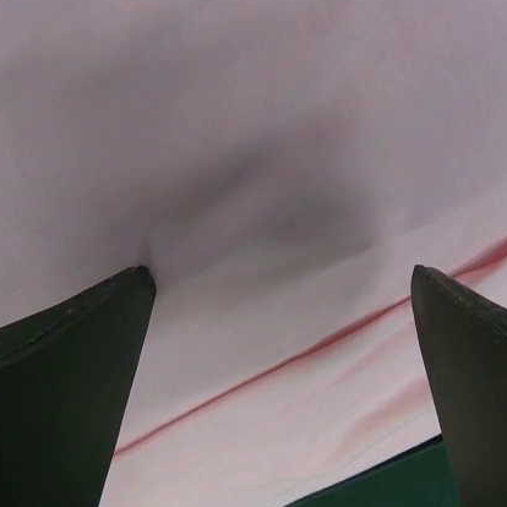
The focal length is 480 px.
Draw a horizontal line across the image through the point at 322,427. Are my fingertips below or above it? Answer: Above.
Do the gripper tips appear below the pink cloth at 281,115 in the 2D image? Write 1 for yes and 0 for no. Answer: 1.
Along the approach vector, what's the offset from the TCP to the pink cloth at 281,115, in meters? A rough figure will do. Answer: 0.03 meters forward.
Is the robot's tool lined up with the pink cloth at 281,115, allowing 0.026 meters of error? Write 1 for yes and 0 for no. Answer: 0
